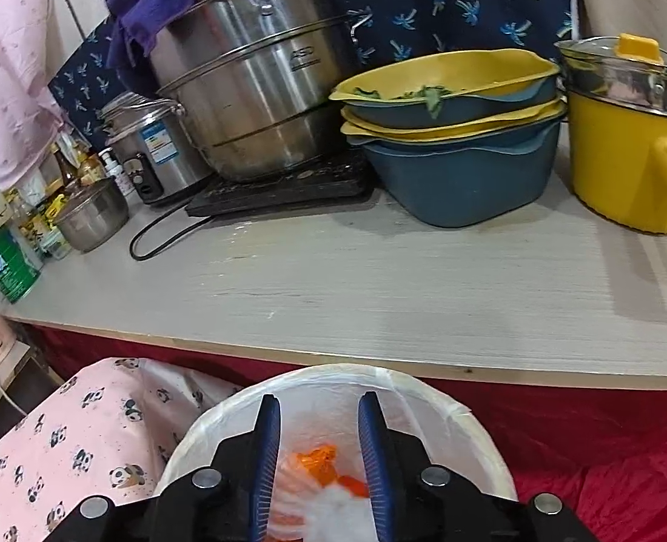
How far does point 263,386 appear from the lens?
28.4 cm

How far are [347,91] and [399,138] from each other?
5.21 inches

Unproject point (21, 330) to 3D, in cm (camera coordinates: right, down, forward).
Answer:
(-79.9, 12.5, 71.0)

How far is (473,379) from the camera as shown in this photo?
234 millimetres

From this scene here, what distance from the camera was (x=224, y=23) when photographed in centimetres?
34.9

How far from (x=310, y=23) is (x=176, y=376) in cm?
48.5

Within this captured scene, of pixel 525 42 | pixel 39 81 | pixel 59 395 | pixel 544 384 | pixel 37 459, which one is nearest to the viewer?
pixel 544 384

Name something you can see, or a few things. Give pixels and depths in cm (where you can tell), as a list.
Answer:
- wooden counter (376, 295): 31.3 cm
- yellow electric pot (637, 150)
- crumpled clear plastic bag (346, 525)

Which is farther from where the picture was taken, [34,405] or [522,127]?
[34,405]

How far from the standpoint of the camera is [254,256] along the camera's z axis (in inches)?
16.92

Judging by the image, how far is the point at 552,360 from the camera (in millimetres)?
210

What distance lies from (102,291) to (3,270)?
1.651 feet

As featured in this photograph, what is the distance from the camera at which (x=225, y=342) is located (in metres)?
0.325

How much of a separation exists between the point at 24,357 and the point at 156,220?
453 millimetres

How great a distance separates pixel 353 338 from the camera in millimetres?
282

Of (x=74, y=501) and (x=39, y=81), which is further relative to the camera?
(x=39, y=81)

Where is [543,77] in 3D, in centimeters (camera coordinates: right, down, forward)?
(17.8, -17.0, 25.3)

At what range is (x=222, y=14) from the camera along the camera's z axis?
1.116 ft
